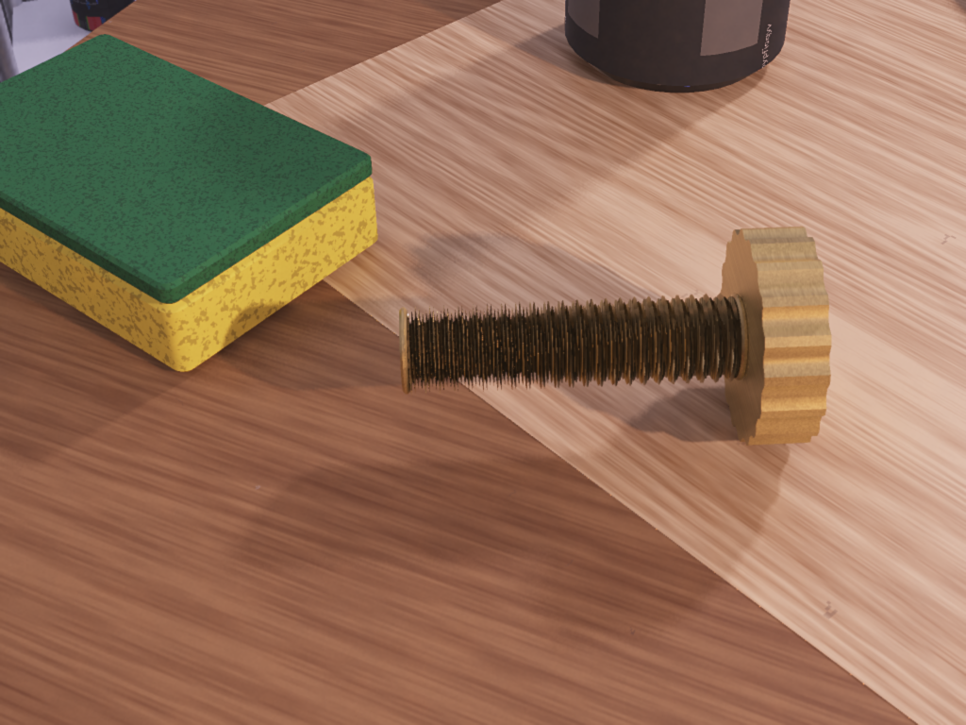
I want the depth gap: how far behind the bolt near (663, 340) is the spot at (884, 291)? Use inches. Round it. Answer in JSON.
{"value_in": 2}
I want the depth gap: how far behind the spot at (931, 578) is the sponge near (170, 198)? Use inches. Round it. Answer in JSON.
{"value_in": 2}
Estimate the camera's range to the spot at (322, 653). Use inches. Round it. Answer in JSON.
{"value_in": 11}
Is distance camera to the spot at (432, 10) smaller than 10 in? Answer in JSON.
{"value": false}
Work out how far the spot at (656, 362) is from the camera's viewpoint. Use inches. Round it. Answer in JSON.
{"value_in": 12}
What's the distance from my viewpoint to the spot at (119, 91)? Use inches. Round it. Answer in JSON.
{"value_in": 15}
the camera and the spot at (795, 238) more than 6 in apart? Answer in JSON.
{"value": true}
